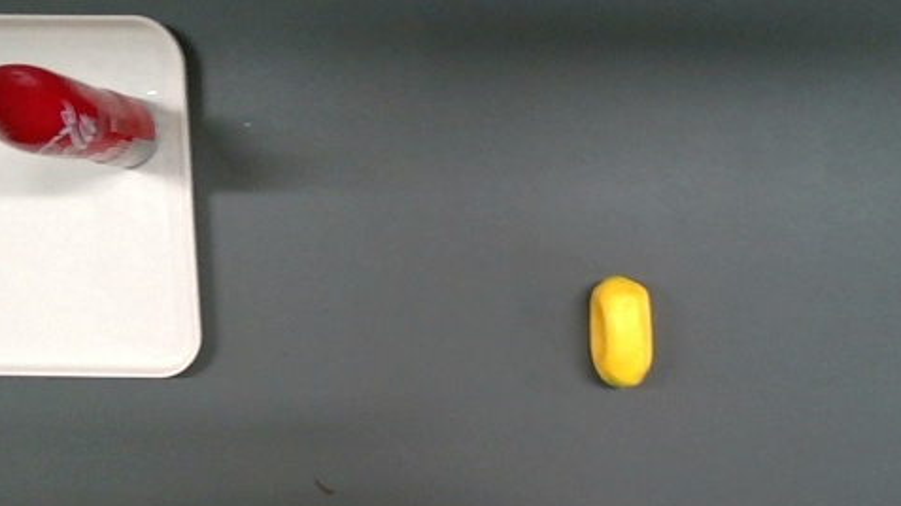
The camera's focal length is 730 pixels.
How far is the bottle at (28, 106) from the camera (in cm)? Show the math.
True size ~ 4.8 cm
Endpoints: (16, 145), (40, 68)
Apparent size = sqrt((40 - 16)**2 + (145 - 68)**2) = 81 px
Depth = focal length * true size / apparent size = 730 * 4.8 / 81 = 43.3 cm
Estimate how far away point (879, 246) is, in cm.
55.0
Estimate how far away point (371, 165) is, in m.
0.543
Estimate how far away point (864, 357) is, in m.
0.566
